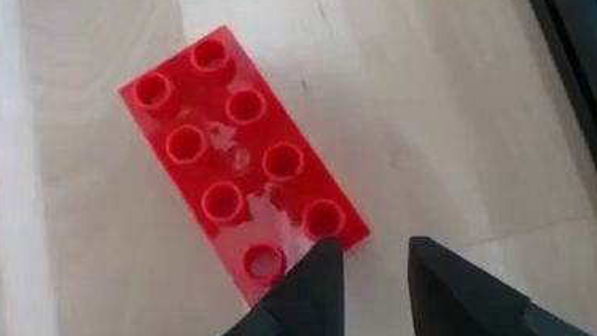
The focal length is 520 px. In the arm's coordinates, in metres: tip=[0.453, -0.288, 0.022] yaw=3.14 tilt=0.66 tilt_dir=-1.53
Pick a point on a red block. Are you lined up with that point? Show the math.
Red block: pixel (266, 199)
Spot straight below the gripper: (374, 281)
Offset right in the image ≈ -0.027 m
Offset up in the image ≈ 0.018 m
Image right, in the arm's axes = (cos(yaw), sin(yaw)) = (cos(3.14), sin(3.14)) = (-1.000, 0.002)
Image up, in the arm's axes = (-sin(yaw), cos(yaw)) = (-0.002, -1.000)
Move = offset right × image right + offset up × image up = -0.027 × (-1.000, 0.002) + 0.018 × (-0.002, -1.000) = (0.027, -0.018) m
Target = tip + move = (0.453, -0.288) + (0.027, -0.018) = (0.480, -0.306) m
Distance to move = √(0.027² + (-0.018)²) = 0.032 m
Lined up (within 0.02 m)? 0.032 ≥ 0.02, so no
